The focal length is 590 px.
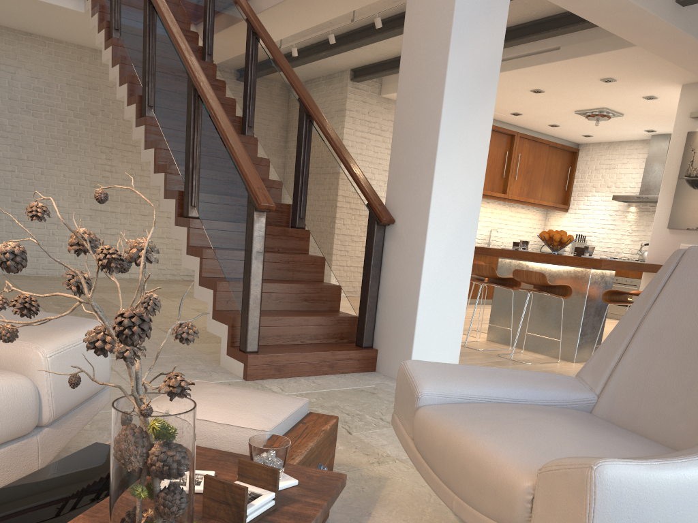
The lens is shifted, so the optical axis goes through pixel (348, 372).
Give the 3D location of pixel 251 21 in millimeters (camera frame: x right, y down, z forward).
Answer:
(-842, -3024, 5118)

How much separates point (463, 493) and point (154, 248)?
1.07 metres

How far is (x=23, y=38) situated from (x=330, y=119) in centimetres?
383

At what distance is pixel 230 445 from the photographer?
1603 mm

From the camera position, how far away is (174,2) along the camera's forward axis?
6.47m

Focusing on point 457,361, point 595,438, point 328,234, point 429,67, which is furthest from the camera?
point 328,234

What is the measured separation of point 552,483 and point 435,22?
3220 mm

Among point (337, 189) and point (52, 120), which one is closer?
point (337, 189)

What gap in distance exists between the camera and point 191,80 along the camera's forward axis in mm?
4023

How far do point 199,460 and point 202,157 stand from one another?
3214 millimetres

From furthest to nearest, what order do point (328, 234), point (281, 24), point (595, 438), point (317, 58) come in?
point (317, 58) → point (281, 24) → point (328, 234) → point (595, 438)

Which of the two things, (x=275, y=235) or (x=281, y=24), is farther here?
(x=281, y=24)

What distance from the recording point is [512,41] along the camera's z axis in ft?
19.1

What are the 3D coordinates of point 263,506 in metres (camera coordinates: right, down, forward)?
(-0.16, 0.26, 1.14)

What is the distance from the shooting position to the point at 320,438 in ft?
5.59

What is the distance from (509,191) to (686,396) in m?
8.51

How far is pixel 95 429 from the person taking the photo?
2564mm

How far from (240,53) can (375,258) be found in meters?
2.82

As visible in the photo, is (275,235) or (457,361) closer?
(457,361)

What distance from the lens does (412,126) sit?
374 centimetres

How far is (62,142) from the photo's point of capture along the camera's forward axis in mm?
7502

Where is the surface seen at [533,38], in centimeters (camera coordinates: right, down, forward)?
(176, -319, 568)

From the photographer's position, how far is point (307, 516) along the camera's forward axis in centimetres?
115
